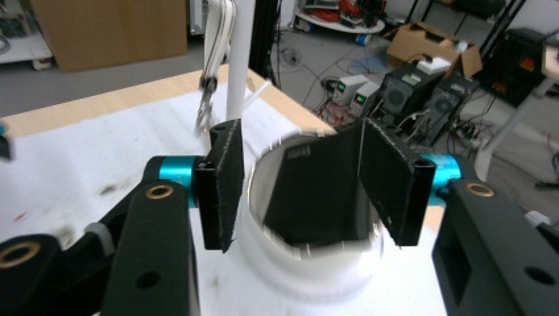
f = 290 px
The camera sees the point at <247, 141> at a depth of 17 in.
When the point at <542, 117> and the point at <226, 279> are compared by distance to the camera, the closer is the point at <226, 279>.
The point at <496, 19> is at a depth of 88 in.
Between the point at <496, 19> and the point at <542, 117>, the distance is 48 in.
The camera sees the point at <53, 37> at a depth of 57 in.
